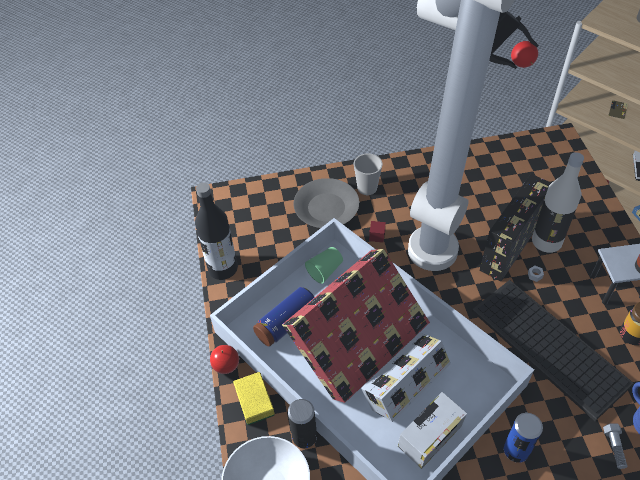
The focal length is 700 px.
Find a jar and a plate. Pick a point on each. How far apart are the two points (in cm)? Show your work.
Jar: pixel (279, 314), depth ≈ 160.7 cm
Plate: pixel (326, 202), depth ≈ 189.3 cm
Difference in the image plane ≈ 29.2 cm
Depth difference = 189.3 − 160.7 = 28.6 cm
Total distance = √(difference in the image plane² + depth difference²) = √(29.2² + 28.6²) = 40.9 cm
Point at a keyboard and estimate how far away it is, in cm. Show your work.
Pixel: (553, 349)
Opposite edges: (492, 293), (614, 402)
Size in pixels = √((614 − 492)² + (402 − 293)²) = 164 px
True size ≈ 35.6 cm
Depth = focal length × true size ÷ size in pixels = 700 × 35.6 ÷ 164 = 152.0 cm
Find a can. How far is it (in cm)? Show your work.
Pixel: (302, 423)
Opposite edges: (290, 424), (315, 422)
Size in pixels = √((315 − 290)² + (424 − 422)²) = 25 px
True size ≈ 4.9 cm
Depth = focal length × true size ÷ size in pixels = 700 × 4.9 ÷ 25 = 137.2 cm
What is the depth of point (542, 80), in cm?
342.1
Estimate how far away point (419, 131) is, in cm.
323.5
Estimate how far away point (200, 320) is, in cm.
265.5
